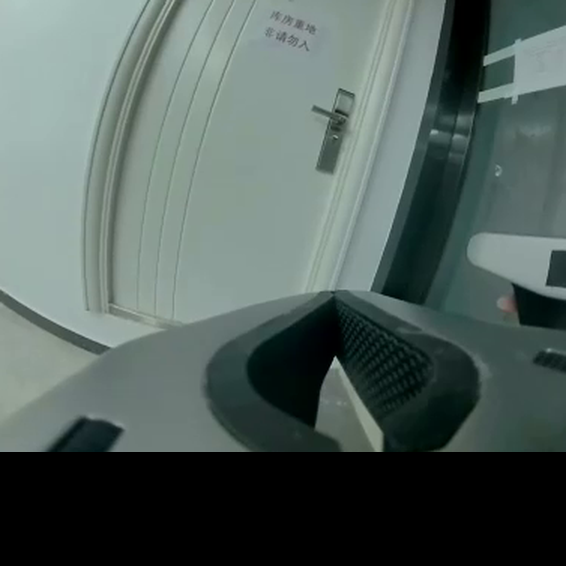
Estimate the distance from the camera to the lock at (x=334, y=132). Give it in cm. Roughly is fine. 81 cm.
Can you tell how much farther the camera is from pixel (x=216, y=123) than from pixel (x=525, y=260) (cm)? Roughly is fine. 70 cm.
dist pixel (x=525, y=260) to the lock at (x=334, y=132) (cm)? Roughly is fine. 82 cm.
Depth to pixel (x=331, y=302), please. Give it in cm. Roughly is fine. 10 cm.
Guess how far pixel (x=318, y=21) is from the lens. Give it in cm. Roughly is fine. 67 cm.
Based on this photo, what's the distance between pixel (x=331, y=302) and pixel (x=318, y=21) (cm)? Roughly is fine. 102 cm.
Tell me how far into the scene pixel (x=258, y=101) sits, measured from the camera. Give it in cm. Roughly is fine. 77 cm.
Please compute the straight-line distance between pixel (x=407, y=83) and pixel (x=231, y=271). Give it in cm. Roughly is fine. 108 cm.
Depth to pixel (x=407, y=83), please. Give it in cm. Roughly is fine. 73 cm.
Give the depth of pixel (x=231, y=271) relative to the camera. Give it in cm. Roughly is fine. 94 cm.
